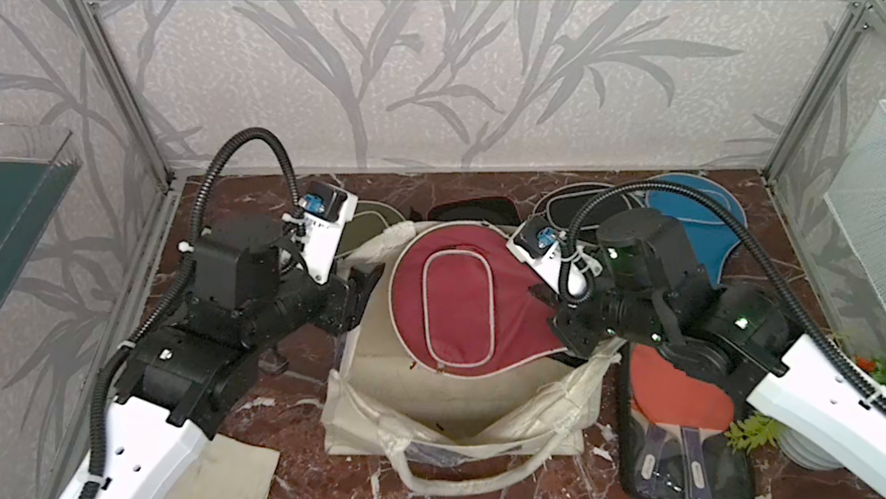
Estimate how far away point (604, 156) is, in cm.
125.8
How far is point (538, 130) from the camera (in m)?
1.22
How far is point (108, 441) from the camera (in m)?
0.45
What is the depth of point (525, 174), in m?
1.24
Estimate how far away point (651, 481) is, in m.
0.84
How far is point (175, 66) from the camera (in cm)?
108.9
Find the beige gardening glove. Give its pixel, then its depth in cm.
(232, 479), 86.6 cm
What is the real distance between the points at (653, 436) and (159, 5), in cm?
97.8
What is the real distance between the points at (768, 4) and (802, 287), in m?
0.46
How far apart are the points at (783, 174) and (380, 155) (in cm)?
78.1
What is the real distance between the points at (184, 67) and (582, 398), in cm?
84.7
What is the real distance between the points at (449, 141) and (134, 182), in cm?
59.4
